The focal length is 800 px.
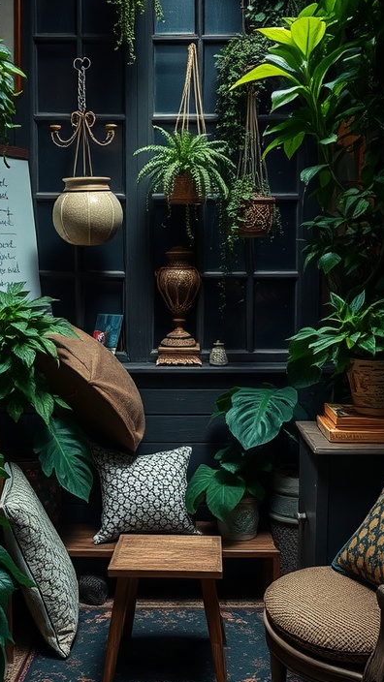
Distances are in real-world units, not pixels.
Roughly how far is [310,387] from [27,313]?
144 cm

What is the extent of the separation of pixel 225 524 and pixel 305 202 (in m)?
1.48

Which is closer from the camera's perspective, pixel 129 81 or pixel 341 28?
pixel 341 28

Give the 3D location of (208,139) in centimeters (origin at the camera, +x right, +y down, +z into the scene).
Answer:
(8, -92, 363)

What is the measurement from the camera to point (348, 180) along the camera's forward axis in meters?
3.24

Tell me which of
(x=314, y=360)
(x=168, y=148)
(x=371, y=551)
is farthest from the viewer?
(x=168, y=148)

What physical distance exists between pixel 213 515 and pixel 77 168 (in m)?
1.68

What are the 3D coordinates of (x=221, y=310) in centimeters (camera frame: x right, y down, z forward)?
(14, -14, 370)

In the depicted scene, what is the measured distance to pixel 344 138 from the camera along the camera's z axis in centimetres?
319

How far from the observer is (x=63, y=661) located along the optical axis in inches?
116

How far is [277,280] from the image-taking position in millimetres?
3709

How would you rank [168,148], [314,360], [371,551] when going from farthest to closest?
[168,148], [314,360], [371,551]

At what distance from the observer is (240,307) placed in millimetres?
3718

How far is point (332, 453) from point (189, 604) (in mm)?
1171

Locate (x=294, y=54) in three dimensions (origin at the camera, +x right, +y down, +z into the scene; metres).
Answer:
(0.34, -0.97, 2.69)

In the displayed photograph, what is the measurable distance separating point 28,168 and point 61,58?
519mm

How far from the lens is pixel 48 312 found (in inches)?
134

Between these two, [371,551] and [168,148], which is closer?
[371,551]

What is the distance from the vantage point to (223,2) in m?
3.58

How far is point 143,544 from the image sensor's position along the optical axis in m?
2.89

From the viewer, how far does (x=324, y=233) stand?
296 cm

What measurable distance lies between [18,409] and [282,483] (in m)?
1.22

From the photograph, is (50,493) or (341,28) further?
(50,493)
